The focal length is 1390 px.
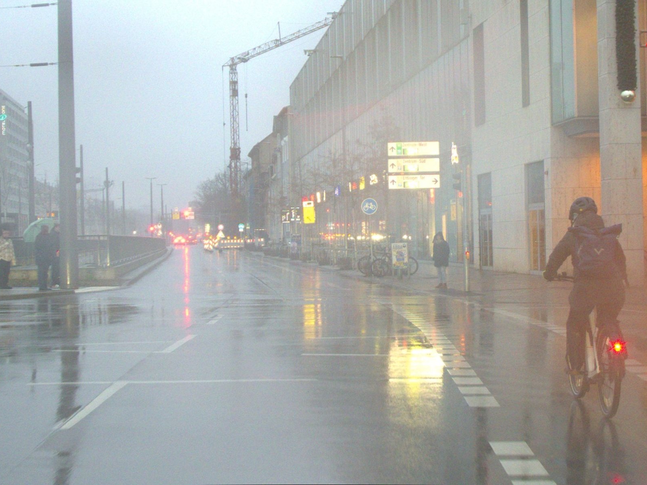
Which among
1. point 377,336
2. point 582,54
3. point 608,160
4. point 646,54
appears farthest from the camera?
point 377,336

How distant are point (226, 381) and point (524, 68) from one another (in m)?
34.8

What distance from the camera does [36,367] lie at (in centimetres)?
2998

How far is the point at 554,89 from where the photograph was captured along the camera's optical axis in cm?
4239

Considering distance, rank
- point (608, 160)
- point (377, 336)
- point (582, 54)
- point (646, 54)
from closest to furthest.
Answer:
point (646, 54)
point (608, 160)
point (582, 54)
point (377, 336)

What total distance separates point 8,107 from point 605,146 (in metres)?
19.3

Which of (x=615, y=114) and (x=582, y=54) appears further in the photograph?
(x=582, y=54)

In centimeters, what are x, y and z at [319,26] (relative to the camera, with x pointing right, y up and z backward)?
(-14, 728, -4694)

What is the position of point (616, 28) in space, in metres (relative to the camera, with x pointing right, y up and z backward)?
(7.59, 5.51, -35.88)

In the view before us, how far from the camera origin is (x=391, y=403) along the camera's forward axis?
155 ft

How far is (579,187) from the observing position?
136 feet

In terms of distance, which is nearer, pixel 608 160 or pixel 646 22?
pixel 646 22

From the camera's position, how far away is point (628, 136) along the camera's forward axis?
35754 mm

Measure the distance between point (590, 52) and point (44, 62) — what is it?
1650 cm

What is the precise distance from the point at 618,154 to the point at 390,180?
12537 mm

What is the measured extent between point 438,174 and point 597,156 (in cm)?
717

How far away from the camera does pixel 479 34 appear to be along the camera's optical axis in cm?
4667

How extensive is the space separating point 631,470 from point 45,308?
21666 millimetres

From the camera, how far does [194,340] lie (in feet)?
57.9

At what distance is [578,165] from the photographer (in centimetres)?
4158

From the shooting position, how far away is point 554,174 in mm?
46832

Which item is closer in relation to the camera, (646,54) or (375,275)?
(646,54)

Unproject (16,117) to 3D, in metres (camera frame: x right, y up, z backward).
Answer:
(-6.69, 2.72, -30.10)
